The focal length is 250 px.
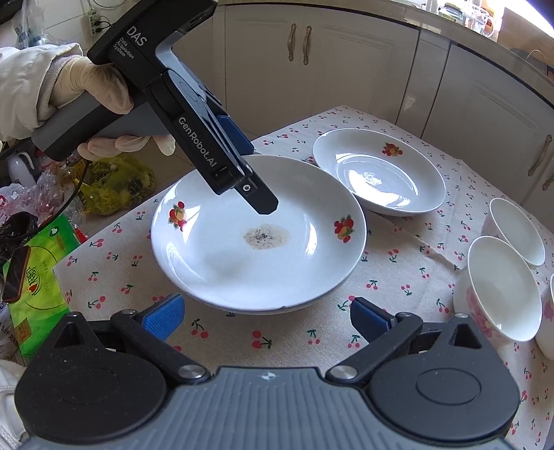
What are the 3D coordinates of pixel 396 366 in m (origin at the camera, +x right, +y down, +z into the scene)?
(0.033, 0.033, 0.054)

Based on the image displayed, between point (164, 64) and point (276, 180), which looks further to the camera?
point (276, 180)

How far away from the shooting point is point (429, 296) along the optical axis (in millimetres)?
203

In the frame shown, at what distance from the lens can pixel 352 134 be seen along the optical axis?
1.122 feet

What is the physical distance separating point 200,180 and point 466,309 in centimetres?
27.1

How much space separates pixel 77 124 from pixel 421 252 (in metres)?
0.336

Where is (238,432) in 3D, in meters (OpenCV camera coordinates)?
(-0.006, 0.037, 0.038)

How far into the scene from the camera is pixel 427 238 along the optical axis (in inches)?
9.90

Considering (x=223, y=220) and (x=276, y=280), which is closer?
(x=276, y=280)

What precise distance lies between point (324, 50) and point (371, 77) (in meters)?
0.172

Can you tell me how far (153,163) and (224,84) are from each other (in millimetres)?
577

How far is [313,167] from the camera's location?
0.754 ft

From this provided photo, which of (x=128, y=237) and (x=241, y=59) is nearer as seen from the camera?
(x=128, y=237)

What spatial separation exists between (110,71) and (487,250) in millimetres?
348

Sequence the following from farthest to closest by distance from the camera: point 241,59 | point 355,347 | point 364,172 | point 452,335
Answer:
point 241,59
point 364,172
point 355,347
point 452,335

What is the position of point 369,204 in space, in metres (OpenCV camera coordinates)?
(0.102, -0.033, 0.246)

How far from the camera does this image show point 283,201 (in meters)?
0.248

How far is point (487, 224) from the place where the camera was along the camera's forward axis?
0.221m

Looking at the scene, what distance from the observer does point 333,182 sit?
0.215 metres

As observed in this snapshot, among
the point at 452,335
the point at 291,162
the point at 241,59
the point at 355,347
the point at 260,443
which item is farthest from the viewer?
the point at 241,59

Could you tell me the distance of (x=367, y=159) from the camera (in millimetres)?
345

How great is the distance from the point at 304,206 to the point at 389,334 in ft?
0.556

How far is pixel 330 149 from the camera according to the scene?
328 mm
